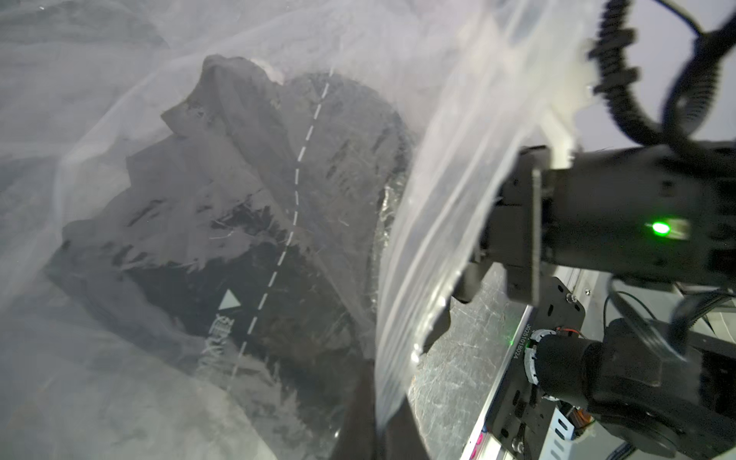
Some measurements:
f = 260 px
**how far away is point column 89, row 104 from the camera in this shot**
About 20.3 cm.

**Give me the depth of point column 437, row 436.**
About 24.8 cm.

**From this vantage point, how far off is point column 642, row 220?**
About 9.5 cm.

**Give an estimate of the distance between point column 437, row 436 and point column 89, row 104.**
About 40.3 cm.

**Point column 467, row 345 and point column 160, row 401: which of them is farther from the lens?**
Point column 467, row 345.

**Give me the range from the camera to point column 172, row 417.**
About 18.4 cm.

